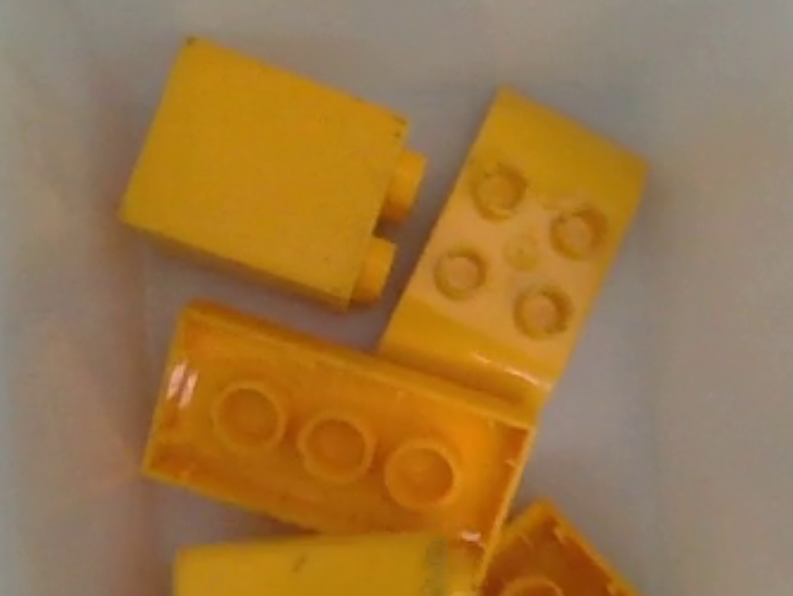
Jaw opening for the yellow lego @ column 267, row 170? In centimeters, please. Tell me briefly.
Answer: Approximately 4.3 centimeters.
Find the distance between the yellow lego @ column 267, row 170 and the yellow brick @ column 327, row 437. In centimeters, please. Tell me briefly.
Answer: Just about 4.6 centimeters.
